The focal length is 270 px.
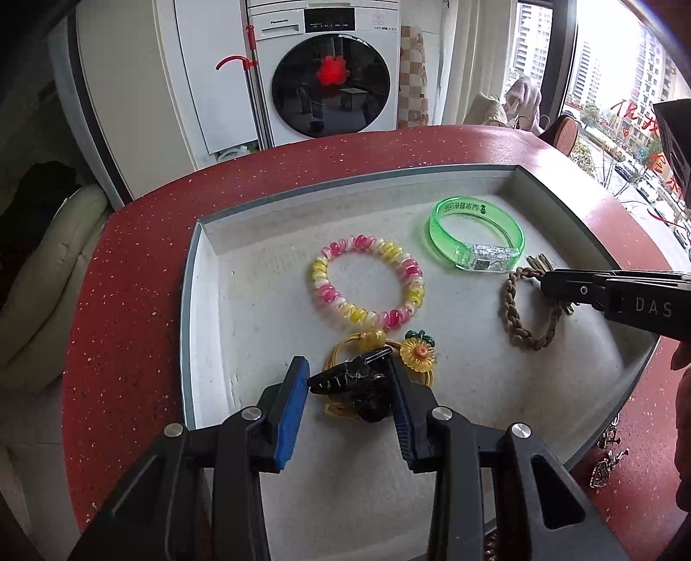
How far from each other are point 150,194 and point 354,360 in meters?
0.343

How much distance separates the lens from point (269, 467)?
0.200 ft

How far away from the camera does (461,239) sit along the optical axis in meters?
0.180

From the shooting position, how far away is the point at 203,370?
4.42 inches

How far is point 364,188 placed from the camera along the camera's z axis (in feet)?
0.594

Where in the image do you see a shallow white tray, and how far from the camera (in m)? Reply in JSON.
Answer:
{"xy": [207, 302], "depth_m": 0.143}

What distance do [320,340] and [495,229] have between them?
6.34 inches

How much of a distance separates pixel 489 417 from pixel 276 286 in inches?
5.62

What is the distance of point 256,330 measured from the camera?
0.474 feet

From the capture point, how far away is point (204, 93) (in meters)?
0.680

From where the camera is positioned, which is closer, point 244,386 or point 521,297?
point 244,386

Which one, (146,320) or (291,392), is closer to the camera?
(291,392)

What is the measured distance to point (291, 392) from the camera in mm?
88

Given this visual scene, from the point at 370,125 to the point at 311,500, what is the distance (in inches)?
49.35

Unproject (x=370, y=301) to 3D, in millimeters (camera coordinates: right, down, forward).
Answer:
(13, 4, 151)

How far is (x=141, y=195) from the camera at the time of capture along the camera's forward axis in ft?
2.097

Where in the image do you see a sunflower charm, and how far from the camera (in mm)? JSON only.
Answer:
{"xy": [418, 355], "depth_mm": 120}

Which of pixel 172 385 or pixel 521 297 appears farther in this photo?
pixel 521 297

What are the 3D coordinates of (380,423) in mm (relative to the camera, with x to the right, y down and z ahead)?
(15, 60, 114)
